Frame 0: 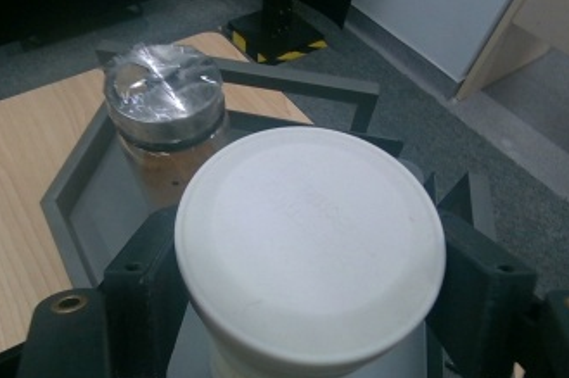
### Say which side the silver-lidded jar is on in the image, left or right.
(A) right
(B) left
(B) left

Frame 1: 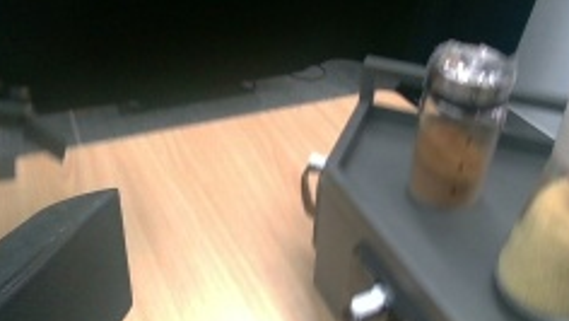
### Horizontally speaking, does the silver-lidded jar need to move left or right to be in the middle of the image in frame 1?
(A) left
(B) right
(A) left

